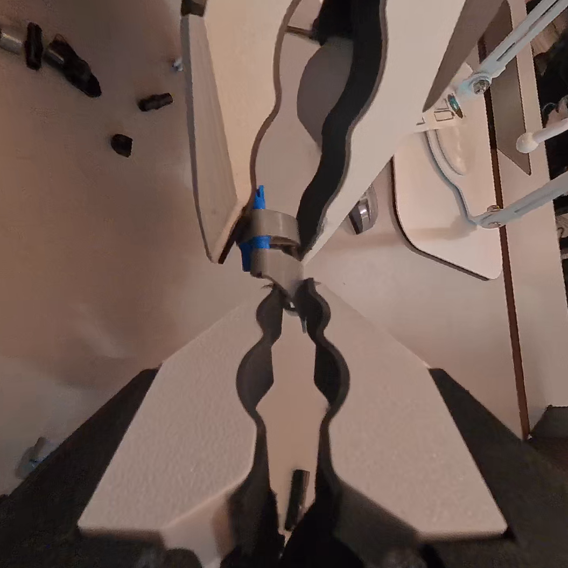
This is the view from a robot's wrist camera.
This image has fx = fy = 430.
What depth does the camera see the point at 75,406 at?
15.7cm.
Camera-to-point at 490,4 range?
13.2cm.
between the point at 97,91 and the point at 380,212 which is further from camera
The point at 380,212.
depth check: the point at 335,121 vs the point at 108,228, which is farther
The point at 108,228.
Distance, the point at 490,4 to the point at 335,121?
5.3cm.
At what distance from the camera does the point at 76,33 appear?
19.5cm.
